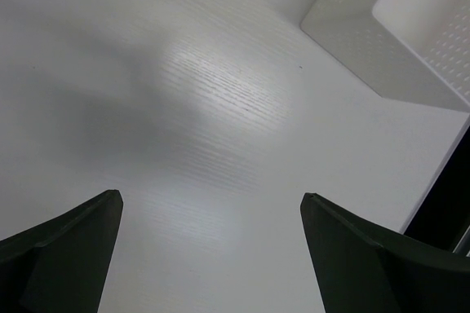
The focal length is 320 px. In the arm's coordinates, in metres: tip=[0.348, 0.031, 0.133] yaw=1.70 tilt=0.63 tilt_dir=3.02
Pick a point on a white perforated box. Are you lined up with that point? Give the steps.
White perforated box: at (391, 14)
Going straight down, the gripper lands at: (180, 136)
Gap right in the image ≈ 0.199 m
Gap up in the image ≈ 0.108 m
Image right, in the arm's axes = (cos(yaw), sin(yaw)) = (cos(1.70), sin(1.70)) = (-0.129, 0.992)
Image up, in the arm's axes = (-sin(yaw), cos(yaw)) = (-0.992, -0.129)
Move = gap right × image right + gap up × image up = 0.199 × (-0.129, 0.992) + 0.108 × (-0.992, -0.129) = (-0.133, 0.183) m
New position = tip + move = (0.348, 0.031) + (-0.133, 0.183) = (0.215, 0.214) m
Length of the move = √((-0.133)² + 0.183²) = 0.226 m
Lined up (within 0.02 m)? 0.226 ≥ 0.02, so no
